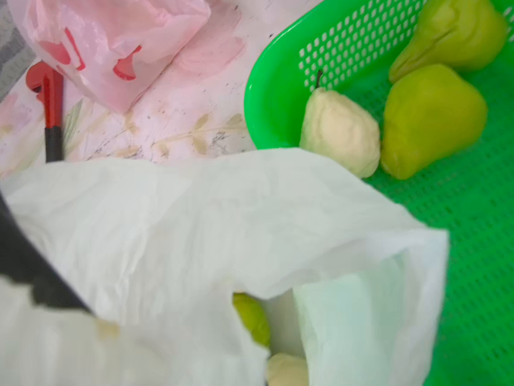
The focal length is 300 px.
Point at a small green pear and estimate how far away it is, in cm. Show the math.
Pixel: (460, 35)
Edges: (416, 24), (488, 63)
Span in the image = sqrt((488 - 416)^2 + (63 - 24)^2) = 82 px
Real span: about 6.5 cm
Distance = focal length * real span / span in the image = 300 * 6.5 / 82 = 23.8 cm
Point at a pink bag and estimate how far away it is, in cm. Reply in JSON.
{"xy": [105, 16], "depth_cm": 31.0}
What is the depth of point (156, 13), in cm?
32.4
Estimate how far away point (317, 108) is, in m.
0.27
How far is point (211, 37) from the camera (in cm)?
40.1
